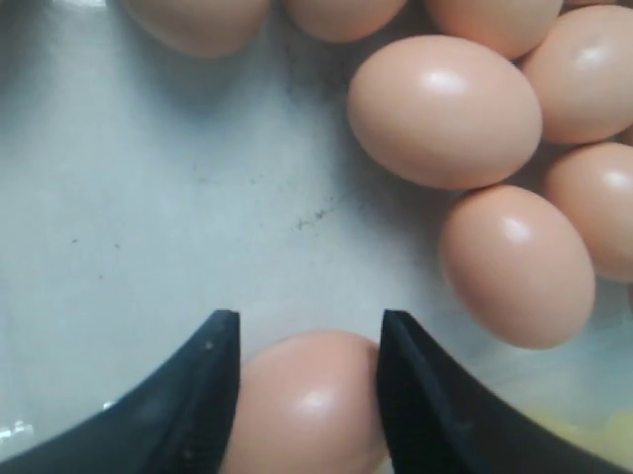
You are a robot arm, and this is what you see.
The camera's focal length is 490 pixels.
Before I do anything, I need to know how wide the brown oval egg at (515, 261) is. 0.051 metres.
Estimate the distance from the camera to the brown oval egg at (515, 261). 0.135 metres.
